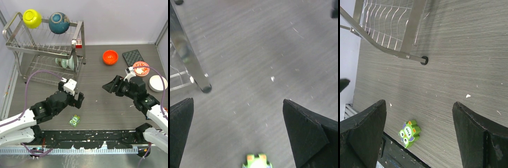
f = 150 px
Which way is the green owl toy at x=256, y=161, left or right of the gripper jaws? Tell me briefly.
Relative to the end effector, the green owl toy at x=256, y=161 falls on the right.
